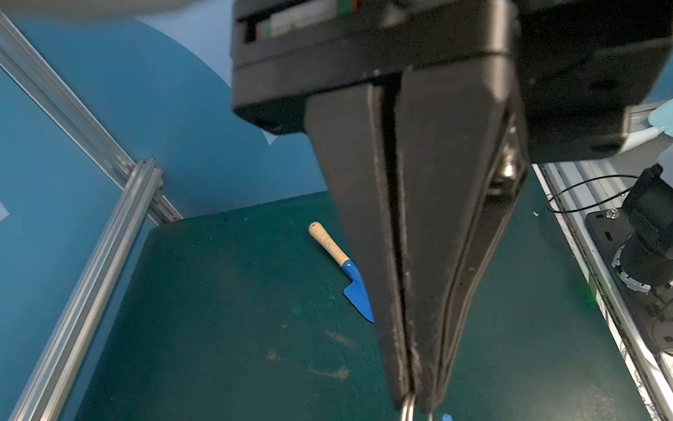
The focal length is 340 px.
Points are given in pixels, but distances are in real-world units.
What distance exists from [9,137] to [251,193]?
309mm

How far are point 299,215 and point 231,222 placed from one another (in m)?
0.130

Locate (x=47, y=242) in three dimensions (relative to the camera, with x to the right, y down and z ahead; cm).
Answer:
(-38.5, 4.7, 52.2)

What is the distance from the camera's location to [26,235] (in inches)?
19.75

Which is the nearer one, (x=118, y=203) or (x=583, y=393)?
(x=583, y=393)

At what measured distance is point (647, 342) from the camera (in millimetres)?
319

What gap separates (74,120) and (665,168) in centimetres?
74.9

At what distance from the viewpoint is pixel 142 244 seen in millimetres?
674

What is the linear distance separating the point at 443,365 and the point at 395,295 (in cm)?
2.5

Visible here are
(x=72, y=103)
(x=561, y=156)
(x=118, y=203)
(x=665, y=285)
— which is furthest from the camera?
(x=118, y=203)

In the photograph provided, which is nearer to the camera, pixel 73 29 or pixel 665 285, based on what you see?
pixel 665 285

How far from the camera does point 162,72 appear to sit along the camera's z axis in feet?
1.825

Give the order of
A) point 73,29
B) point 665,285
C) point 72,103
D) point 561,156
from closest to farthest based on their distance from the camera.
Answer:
point 561,156 < point 665,285 < point 73,29 < point 72,103

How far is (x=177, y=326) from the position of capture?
0.532 metres

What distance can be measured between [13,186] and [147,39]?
0.242 m

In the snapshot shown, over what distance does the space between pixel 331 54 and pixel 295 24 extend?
14 mm

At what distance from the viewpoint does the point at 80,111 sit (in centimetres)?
59.1

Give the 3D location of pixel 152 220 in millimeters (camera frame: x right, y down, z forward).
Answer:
(-337, 26, 698)

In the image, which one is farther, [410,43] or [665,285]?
[665,285]

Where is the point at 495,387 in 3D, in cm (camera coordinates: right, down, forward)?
(18.2, 18.8, 34.1)

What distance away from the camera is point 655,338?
0.315m

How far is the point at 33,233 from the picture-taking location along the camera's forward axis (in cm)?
51.1

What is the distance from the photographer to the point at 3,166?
0.502 metres
